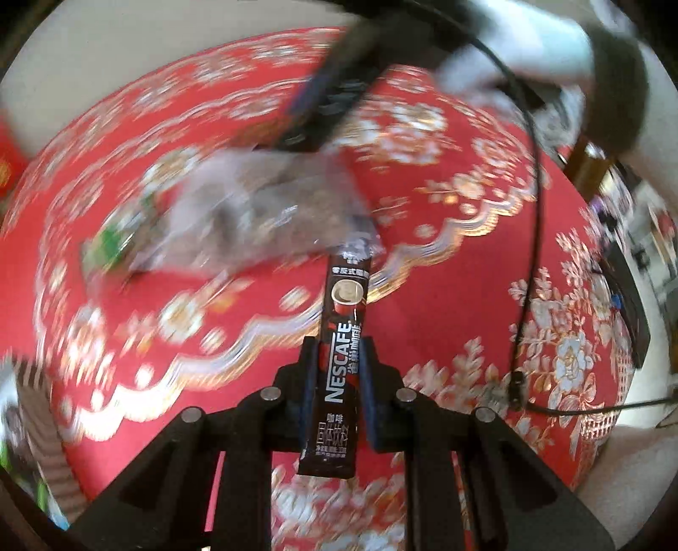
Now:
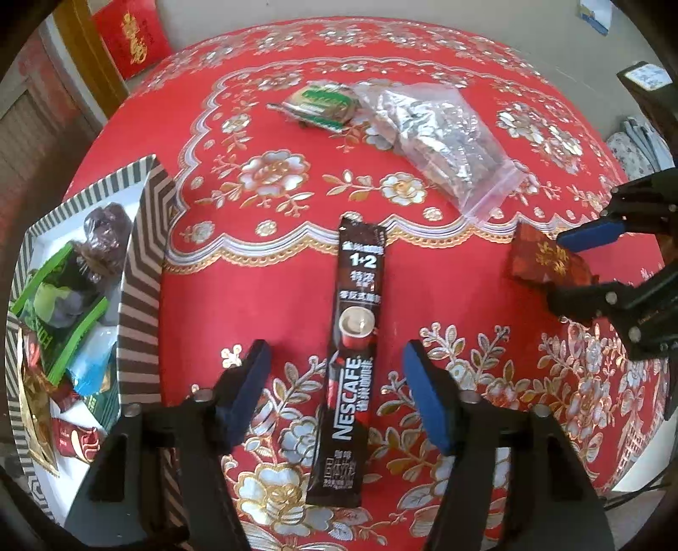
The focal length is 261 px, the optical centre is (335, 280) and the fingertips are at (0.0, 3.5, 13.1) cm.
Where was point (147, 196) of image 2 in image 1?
[20, 392]
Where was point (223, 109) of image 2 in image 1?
[49, 256]
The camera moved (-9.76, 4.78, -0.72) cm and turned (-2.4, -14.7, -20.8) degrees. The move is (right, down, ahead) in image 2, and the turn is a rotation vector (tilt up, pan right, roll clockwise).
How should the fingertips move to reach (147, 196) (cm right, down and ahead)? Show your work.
In image 1: (20, 392)
Lens distortion: too large to triangulate
Depth ≈ 12.0 cm
Right of the camera ≈ -11.3 cm
Down from the camera ≈ -5.0 cm
Offset = (right, down, depth) - fingertips = (-11.3, -5.0, 12.0) - (0.0, 3.5, 13.1) = (-11.3, -8.5, -1.1) cm
Between the fingers? no
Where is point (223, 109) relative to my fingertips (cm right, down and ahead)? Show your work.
In image 1: (49, 256)
Lens distortion: too large to triangulate
Depth ≈ 19.9 cm
Right of the camera ≈ -11.1 cm
Down from the camera ≈ -16.9 cm
Offset = (right, down, depth) - fingertips = (-11.1, -16.9, 19.9) - (0.0, 3.5, 13.1) = (-11.1, -20.4, 6.8) cm
Between the fingers? no
